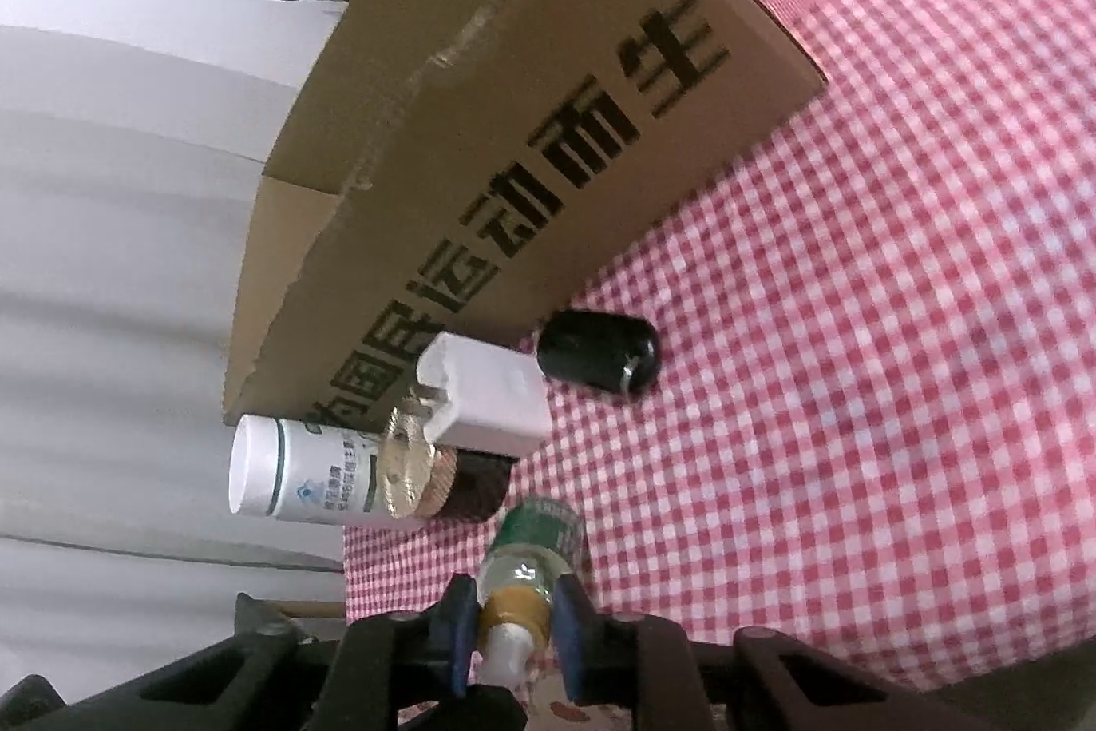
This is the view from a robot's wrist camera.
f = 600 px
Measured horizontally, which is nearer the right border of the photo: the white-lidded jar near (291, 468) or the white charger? The white charger.
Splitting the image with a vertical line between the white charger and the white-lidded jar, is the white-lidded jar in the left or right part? Left.
